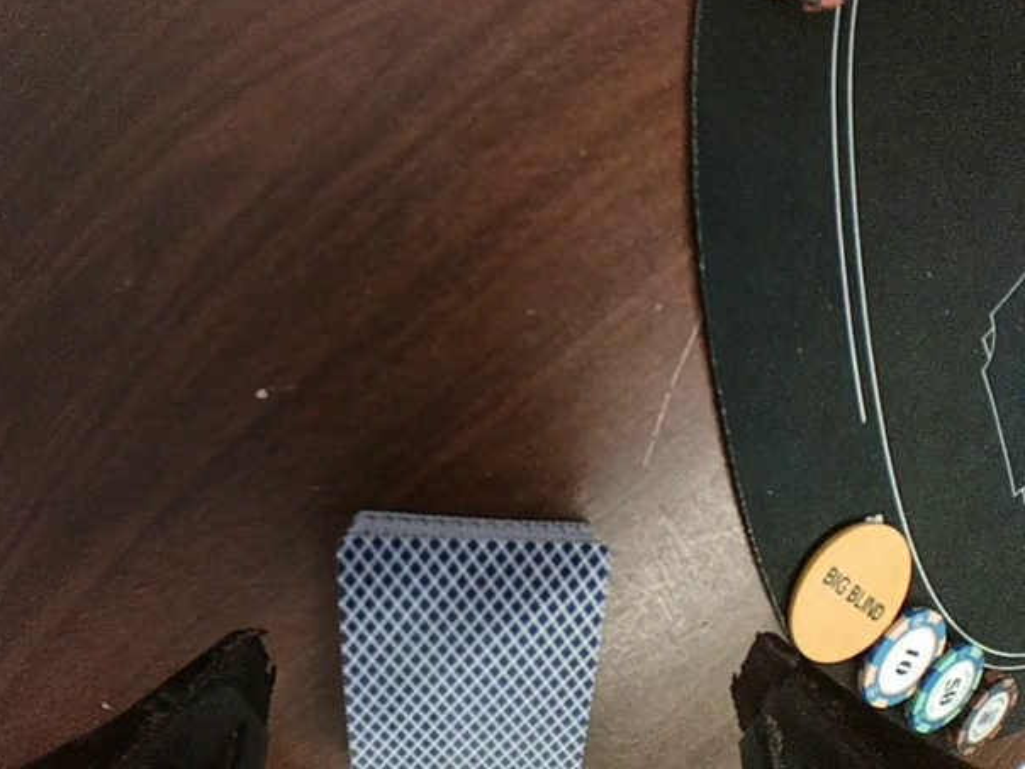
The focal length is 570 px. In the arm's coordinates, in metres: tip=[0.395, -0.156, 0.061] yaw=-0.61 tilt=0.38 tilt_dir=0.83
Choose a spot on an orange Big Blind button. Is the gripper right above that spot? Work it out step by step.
Orange Big Blind button: pixel (849, 594)
Where the gripper would land: (495, 601)
Error right in the image ≈ 0.111 m
Error up in the image ≈ -0.017 m
Image right, in the arm's axes = (cos(yaw), sin(yaw)) = (cos(-0.61), sin(-0.61)) = (0.820, -0.573)
Image up, in the arm's axes = (-sin(yaw), cos(yaw)) = (0.573, 0.820)
Move = error right × image right + error up × image up = 0.111 × (0.820, -0.573) + (-0.017) × (0.573, 0.820) = (0.081, -0.078) m
New position = tip + move = (0.395, -0.156) + (0.081, -0.078) = (0.476, -0.234) m
Distance to move = √(0.081² + (-0.078)²) = 0.112 m
Lined up (within 0.02 m)? 0.112 ≥ 0.02, so no
